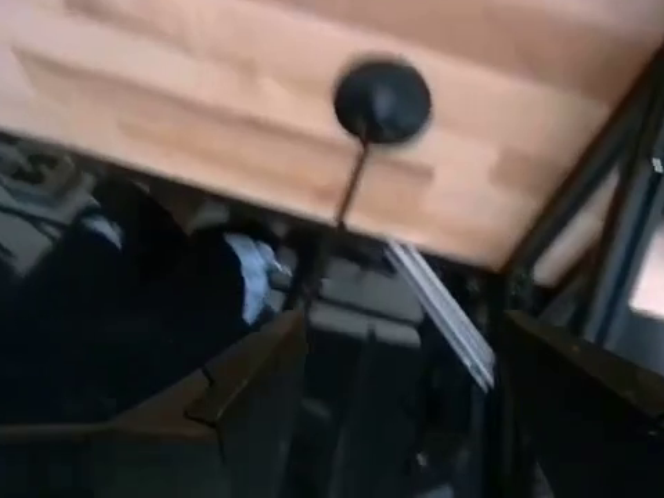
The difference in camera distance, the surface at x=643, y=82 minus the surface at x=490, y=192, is -9.7 cm.
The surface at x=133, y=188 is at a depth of 46.9 cm.
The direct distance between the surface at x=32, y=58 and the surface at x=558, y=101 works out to 39.8 cm.
